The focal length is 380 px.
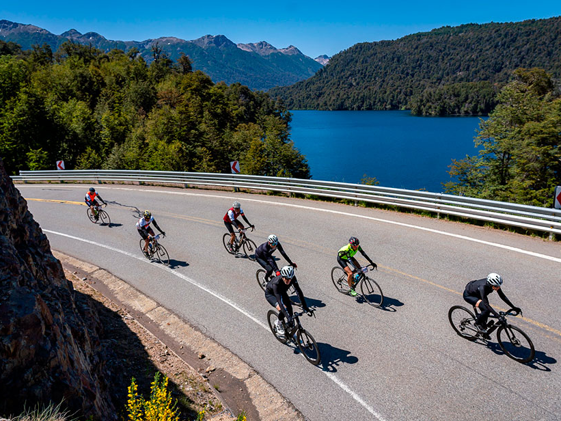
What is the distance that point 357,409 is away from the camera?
6.34 meters

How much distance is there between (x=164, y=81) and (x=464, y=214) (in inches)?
2664

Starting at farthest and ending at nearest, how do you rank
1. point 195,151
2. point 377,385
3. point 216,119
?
point 216,119 > point 195,151 > point 377,385

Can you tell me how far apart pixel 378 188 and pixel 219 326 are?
33.3 feet

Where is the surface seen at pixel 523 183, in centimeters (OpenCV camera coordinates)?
(1654, -184, 2541)

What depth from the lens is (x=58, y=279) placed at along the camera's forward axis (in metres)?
8.11

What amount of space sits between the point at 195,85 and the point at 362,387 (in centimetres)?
6013

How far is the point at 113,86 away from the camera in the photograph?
67.3m

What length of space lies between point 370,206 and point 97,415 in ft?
45.0

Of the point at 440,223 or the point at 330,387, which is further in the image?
the point at 440,223

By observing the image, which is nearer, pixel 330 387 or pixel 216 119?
pixel 330 387

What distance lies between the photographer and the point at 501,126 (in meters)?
30.8

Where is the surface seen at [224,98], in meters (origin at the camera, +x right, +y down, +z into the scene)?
(-10.19, -20.37, 69.04)

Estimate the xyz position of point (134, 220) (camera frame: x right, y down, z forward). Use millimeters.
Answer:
(-7045, 477, 18332)

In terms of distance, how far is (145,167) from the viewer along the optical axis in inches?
1545

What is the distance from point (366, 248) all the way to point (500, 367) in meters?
5.82

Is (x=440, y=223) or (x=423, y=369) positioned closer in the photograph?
(x=423, y=369)

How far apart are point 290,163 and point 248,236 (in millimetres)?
21517

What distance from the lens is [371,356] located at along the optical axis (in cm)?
746

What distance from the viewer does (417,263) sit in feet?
35.8

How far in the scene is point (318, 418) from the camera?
6.28 metres

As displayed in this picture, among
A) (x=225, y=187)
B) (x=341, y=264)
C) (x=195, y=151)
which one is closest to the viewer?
(x=341, y=264)

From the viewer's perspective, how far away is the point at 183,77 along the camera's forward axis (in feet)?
225
